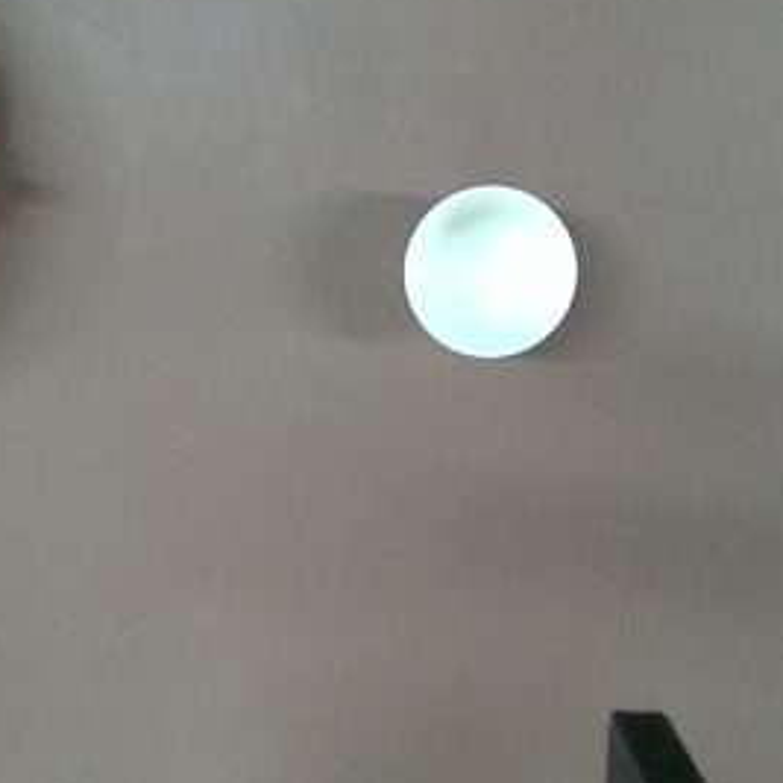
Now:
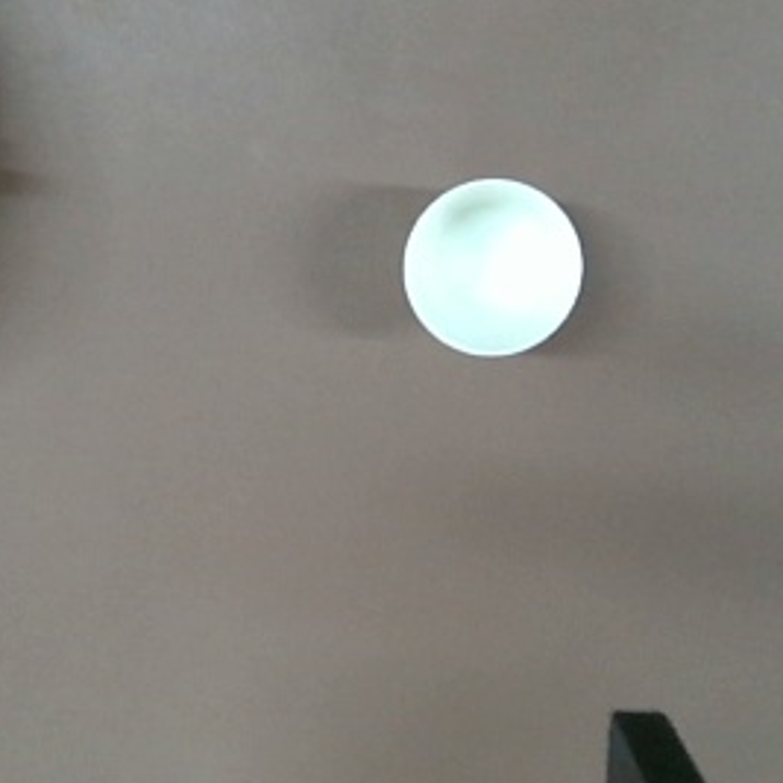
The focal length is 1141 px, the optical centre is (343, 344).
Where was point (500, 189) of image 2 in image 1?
[497, 196]
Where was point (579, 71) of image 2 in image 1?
[573, 84]
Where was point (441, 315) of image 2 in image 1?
[440, 318]
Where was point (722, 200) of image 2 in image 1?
[712, 209]
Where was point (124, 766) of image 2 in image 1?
[129, 764]
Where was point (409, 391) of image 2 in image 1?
[408, 394]
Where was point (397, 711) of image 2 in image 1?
[397, 708]
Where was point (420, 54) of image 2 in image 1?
[420, 67]
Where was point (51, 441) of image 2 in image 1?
[59, 443]
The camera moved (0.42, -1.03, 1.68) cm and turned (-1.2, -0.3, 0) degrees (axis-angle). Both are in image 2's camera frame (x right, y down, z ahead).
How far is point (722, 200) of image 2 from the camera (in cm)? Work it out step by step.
In image 1: (712, 209)
Lens distortion: small
With the camera's turn undone = (712, 209) rotated by (1.2, 0.3, 0) degrees = (720, 184)
Shift in y = 184 - 200 = -16 px
Pixels from centre = 184 - 344 = -160 px
Depth = (focal length * move down - pixels from centre * move ahead) / shift = (1141 * (-1.03) - (-160) * 1.68) / (-16) = (-1175.23 - (-268.8)) / (-16) = -906.43 / (-16) = 56.7 cm
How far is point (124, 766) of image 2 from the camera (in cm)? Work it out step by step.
In image 1: (129, 764)
Lens distortion: small
With the camera's turn undone = (129, 764) rotated by (1.2, 0.3, 0) degrees = (137, 737)
Shift in y = 737 - 766 = -29 px
Pixels from centre = 737 - 344 = 393 px
Depth = (focal length * move down - pixels from centre * move ahead) / shift = (1141 * (-1.03) - 393 * 1.68) / (-29) = (-1175.23 - 660.24) / (-29) = -1835.47 / (-29) = 63.3 cm
